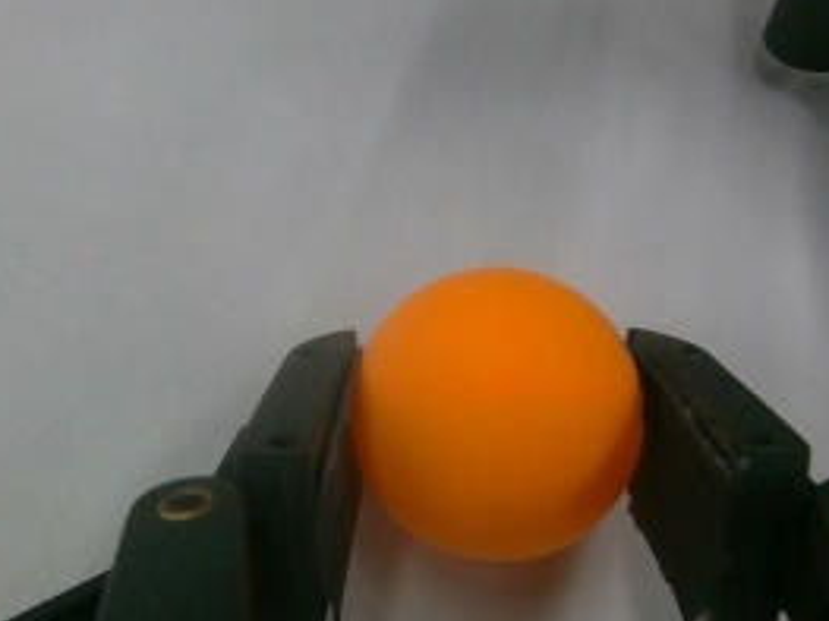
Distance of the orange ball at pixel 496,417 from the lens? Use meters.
roughly 0.074m

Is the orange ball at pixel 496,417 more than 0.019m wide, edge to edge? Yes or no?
yes

